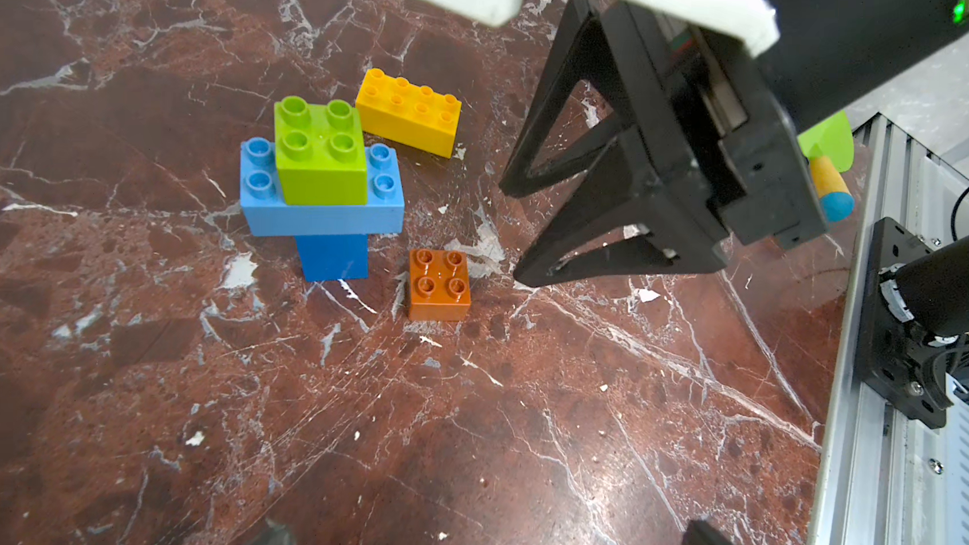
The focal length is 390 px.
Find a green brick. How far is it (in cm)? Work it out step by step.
Location: (320, 152)
Edges: (275, 151), (363, 150)
Apparent size = √((363 − 275)² + (151 − 150)²) = 88 px
Physical size ≈ 3.1 cm
Distance = focal length × physical size ÷ apparent size = 390 × 3.1 ÷ 88 = 13.7 cm
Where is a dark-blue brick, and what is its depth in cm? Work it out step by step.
Location: (333, 256)
Edges: (300, 259), (367, 257)
Apparent size = √((367 − 300)² + (259 − 257)²) = 67 px
Physical size ≈ 3.2 cm
Distance = focal length × physical size ÷ apparent size = 390 × 3.2 ÷ 67 = 18.6 cm
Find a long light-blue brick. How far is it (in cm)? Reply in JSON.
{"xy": [320, 216], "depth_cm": 16.5}
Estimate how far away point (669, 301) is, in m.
0.271
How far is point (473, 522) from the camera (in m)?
0.182
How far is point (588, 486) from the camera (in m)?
0.204
